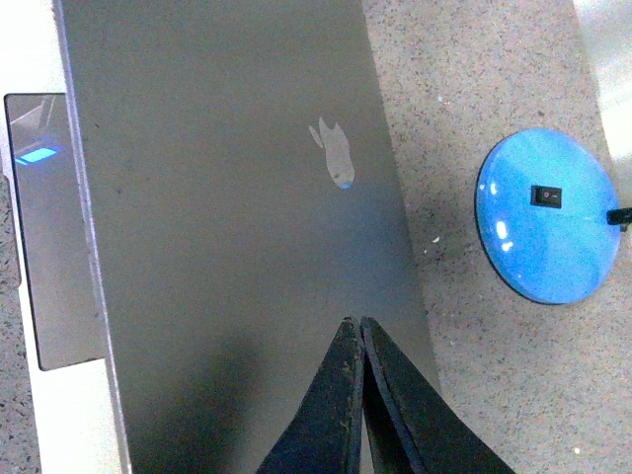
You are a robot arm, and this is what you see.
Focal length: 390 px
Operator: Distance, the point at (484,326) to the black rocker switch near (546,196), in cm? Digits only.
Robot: 10.1
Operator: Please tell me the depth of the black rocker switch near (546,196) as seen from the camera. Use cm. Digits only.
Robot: 27.1
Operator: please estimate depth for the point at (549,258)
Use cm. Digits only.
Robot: 28.2
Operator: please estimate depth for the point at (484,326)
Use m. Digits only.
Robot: 0.278
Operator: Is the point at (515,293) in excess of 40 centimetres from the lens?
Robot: No.
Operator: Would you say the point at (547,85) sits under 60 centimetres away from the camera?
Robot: Yes.
